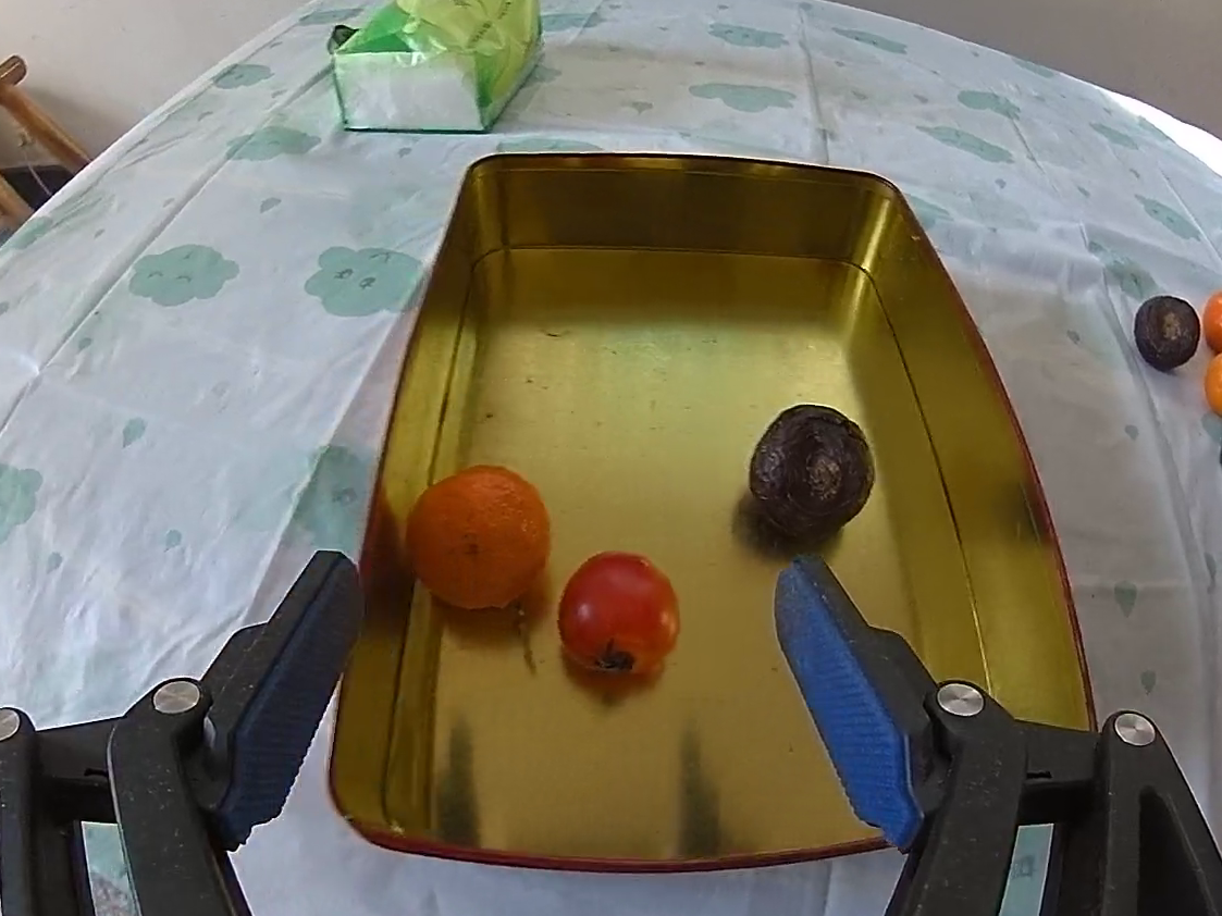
[request] If a horizontal line sweeps up the photo from its bottom edge, which would it touch first, the red tomato at (617,611) or the dark purple fruit at (811,470)?
[reply] The red tomato.
[request] To decrease the gap between the green tissue pack at (440,65) and the dark purple fruit at (811,470) by moving only the green tissue pack at (440,65), do I sweep it right or left in the image?
[reply] Right.
[request] Suppose the image is rotated 180 degrees. Which of the red tomato at (617,611) or the dark purple fruit at (811,470) would end up nearer the bottom edge?
[reply] The dark purple fruit.
[request] Suppose someone rolled the dark purple fruit at (811,470) directly at the green tissue pack at (440,65). Would it head toward the left or right of the photo?
[reply] Left.
